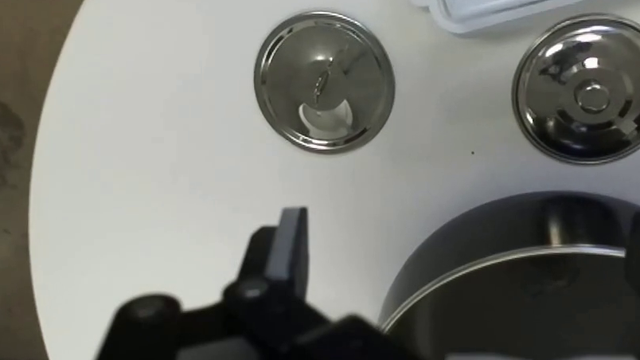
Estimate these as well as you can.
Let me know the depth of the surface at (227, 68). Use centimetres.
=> The depth is 43.5cm.
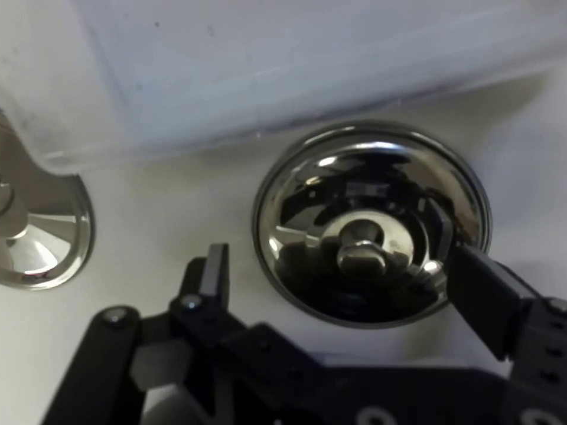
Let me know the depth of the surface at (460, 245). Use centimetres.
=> The depth is 16.5cm.
